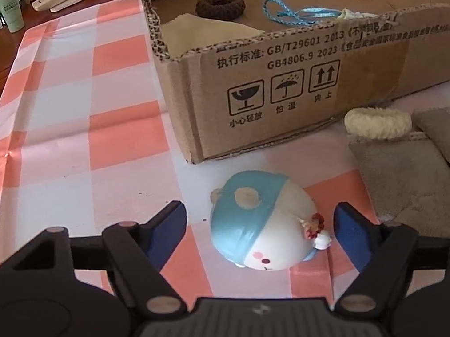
To crop the brown scrunchie located at x=224, y=6 out of the photo while keeping the round blue-and-white plush toy, which edge should you trim from: top or bottom? Return JSON.

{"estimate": "top"}

Would the round blue-and-white plush toy need a longer hook than the cream scrunchie located at x=364, y=122 to pull it in to the camera? Return JSON.

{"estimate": "no"}

Which way could the round blue-and-white plush toy slide in the image and risk hitting the cream scrunchie located at x=364, y=122, right or left? Return JSON.

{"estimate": "right"}

Sweeping the brown scrunchie located at x=224, y=6 farther from the cream scrunchie located at x=364, y=122: fingers go on which side of the brown scrunchie located at x=224, y=6, left or right, in the camera view? Return JSON.

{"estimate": "right"}

